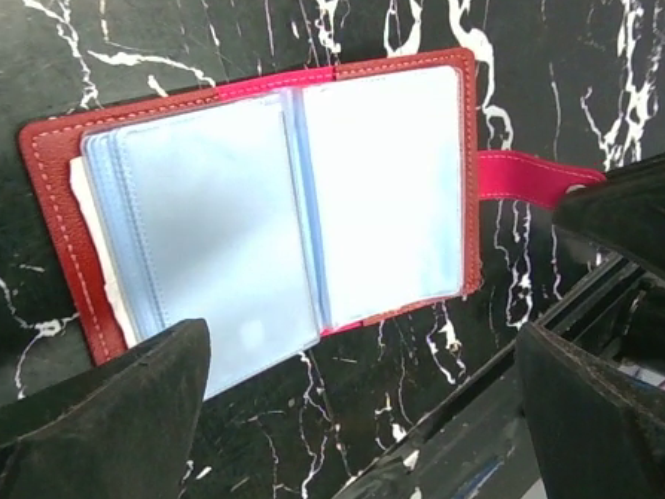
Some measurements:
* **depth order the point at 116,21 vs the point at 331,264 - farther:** the point at 331,264
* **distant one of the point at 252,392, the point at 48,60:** the point at 252,392
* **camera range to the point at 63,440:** 8.0 centimetres
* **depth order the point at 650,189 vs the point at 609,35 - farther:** the point at 609,35
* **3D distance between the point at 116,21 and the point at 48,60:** 2.2 centimetres
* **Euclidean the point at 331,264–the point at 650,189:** 12.0 centimetres
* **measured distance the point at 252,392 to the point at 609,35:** 27.2 centimetres
